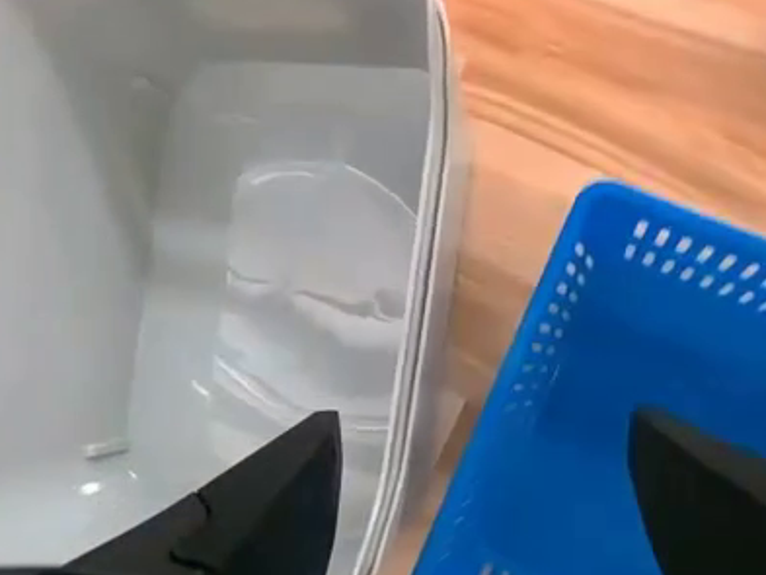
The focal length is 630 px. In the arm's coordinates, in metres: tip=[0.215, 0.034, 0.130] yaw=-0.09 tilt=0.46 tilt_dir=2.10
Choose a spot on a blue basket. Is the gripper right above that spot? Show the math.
Blue basket: at (591, 414)
Where the gripper would land: (562, 377)
Offset right in the image ≈ 0.011 m
Offset up in the image ≈ -0.014 m
Image right, in the arm's axes = (cos(yaw), sin(yaw)) = (cos(-0.09), sin(-0.09)) = (0.996, -0.090)
Image up, in the arm's axes = (-sin(yaw), cos(yaw)) = (0.090, 0.996)
Move = offset right · image right + offset up · image up = 0.011 · (0.996, -0.090) + (-0.014) · (0.090, 0.996) = (0.010, -0.015) m
Goal = tip + move = (0.215, 0.034) + (0.010, -0.015) = (0.225, 0.019) m
Distance to move = √(0.010² + (-0.015)²) = 0.018 m
Lined up (within 0.02 m)? 0.018 < 0.02, so yes
